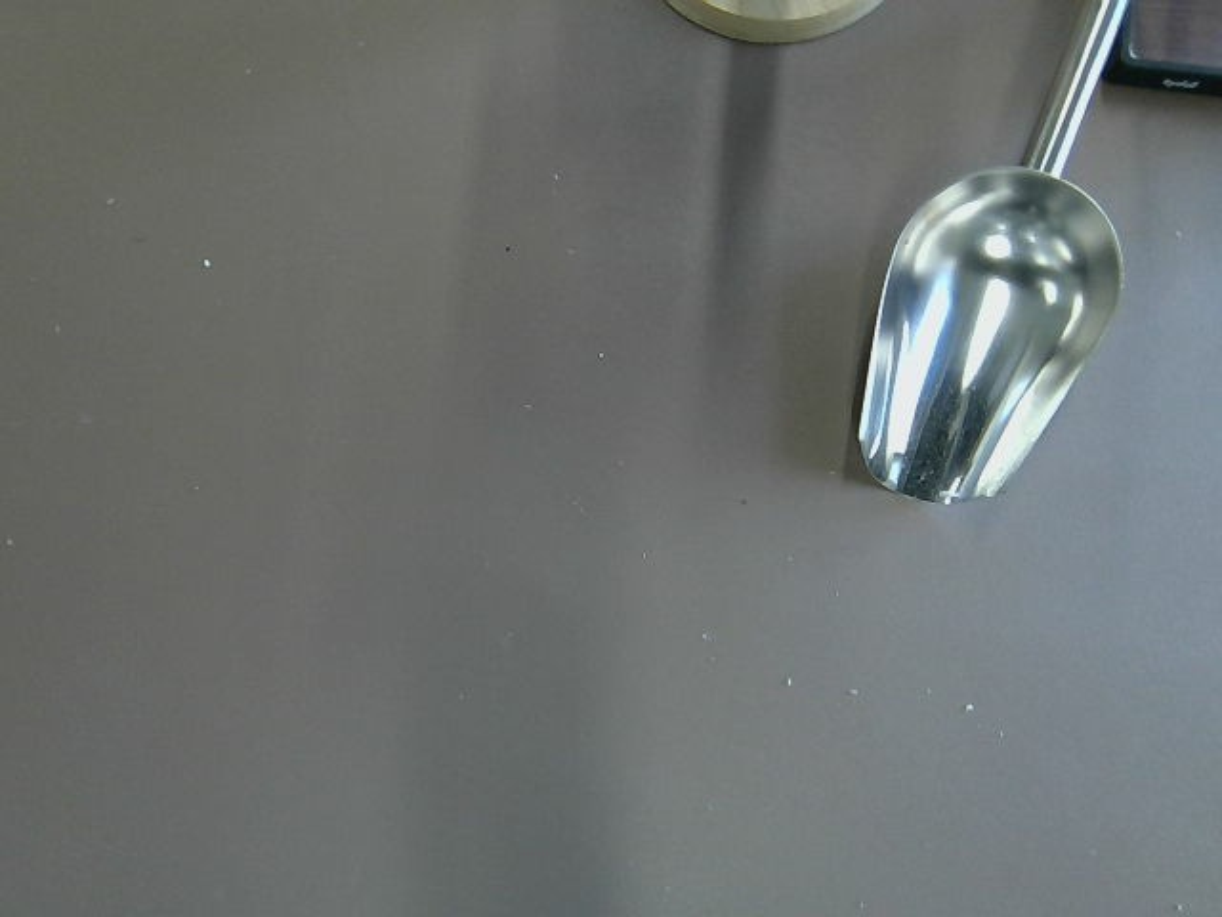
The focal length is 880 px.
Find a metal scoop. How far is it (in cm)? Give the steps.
Position in the image: (1003, 277)
Endpoints: (932, 198), (1113, 307)
Span in pixels = √((1113 − 932)² + (307 − 198)²) = 211 px
Actual span ≈ 8.7 cm
Distance = focal length × actual span ÷ span in pixels = 880 × 8.7 ÷ 211 = 36.3 cm
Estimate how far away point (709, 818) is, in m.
0.385
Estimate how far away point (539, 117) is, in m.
0.421
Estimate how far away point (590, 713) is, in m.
0.392
